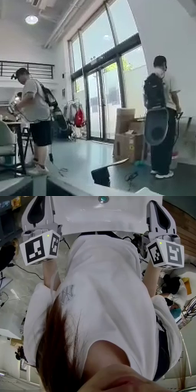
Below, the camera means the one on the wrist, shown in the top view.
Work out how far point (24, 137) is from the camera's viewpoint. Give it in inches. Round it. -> Depth: 90 in.
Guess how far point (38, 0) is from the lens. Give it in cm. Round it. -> I'd estimate 389 cm.
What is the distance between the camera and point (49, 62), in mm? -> That's 6917 mm.
